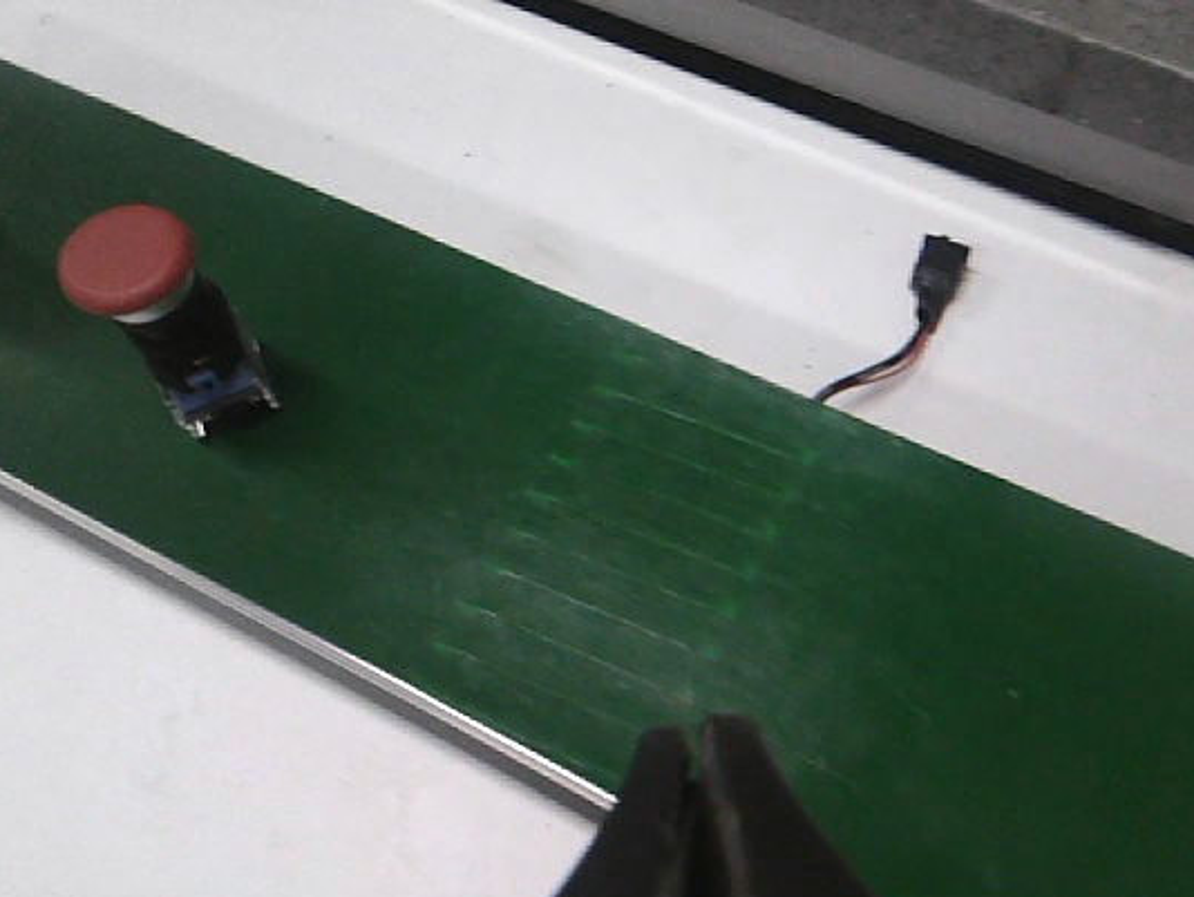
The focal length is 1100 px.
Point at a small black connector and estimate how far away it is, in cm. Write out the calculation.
Pixel: (942, 262)
Edge pixels: (921, 323), (949, 241)
Size in pixels = sqrt((949 - 921)^2 + (323 - 241)^2) = 87 px
Physical size: about 3.9 cm
Distance from the camera = focal length * physical size / size in pixels = 1100 * 3.9 / 87 = 49.3 cm
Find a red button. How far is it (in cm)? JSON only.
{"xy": [126, 258], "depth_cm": 30.7}
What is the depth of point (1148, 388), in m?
0.447
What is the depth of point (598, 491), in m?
0.360
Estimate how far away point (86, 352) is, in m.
0.393
